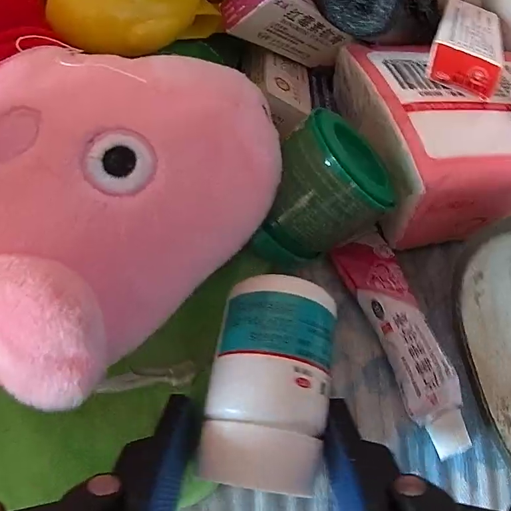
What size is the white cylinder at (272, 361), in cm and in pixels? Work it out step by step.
True span ≈ 5.9 cm
Endpoints: (254, 489), (285, 276)
Span in pixels = √((285 - 254)² + (489 - 276)²) = 215 px
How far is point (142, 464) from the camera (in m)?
0.09
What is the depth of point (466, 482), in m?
0.11
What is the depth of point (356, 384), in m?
0.13
